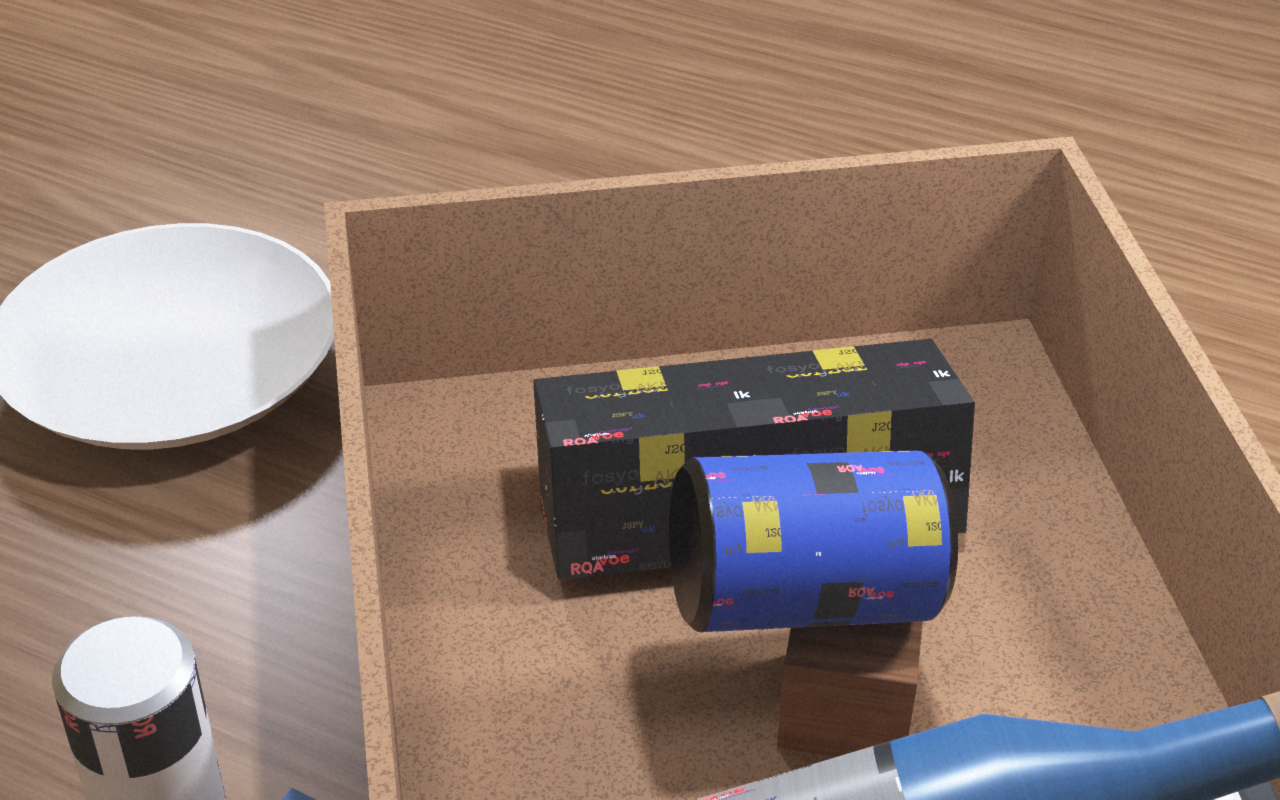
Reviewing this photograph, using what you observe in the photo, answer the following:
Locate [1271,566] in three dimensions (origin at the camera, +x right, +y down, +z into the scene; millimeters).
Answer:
(273, 72, 815)

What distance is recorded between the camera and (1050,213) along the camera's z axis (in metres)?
1.03

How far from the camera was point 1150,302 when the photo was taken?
91.3cm

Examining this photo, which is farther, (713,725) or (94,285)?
(94,285)

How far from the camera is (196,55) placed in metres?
1.30

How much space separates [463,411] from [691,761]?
263 mm

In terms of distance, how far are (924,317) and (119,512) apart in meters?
0.45

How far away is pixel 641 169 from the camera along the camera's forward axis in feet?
3.94

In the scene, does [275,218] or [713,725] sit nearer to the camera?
[713,725]

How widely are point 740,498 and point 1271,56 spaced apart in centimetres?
72.4

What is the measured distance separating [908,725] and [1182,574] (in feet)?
0.58

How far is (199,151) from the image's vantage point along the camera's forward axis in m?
1.21

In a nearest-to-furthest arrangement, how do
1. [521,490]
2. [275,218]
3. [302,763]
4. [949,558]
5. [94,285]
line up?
[949,558] → [302,763] → [521,490] → [94,285] → [275,218]

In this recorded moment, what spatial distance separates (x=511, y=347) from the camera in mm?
1036

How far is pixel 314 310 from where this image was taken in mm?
1051

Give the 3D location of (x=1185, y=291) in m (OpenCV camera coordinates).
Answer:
(0.321, -0.064, 1.112)

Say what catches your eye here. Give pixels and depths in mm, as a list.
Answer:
- bowl [163, 335]: 1066 mm
- box [726, 411]: 898 mm

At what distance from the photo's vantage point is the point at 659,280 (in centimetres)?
102.2
